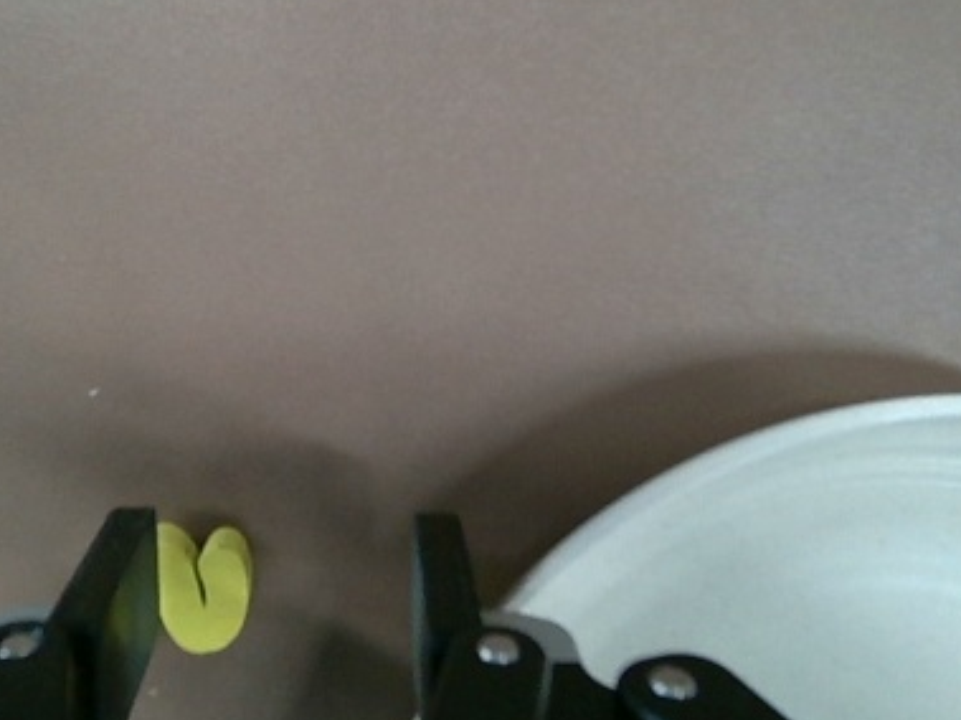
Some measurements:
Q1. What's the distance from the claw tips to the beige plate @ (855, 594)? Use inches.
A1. 4.0 in from the fingertips.

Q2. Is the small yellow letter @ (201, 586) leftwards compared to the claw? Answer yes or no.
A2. yes

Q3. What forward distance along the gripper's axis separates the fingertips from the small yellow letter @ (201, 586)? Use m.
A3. 0.007 m forward.

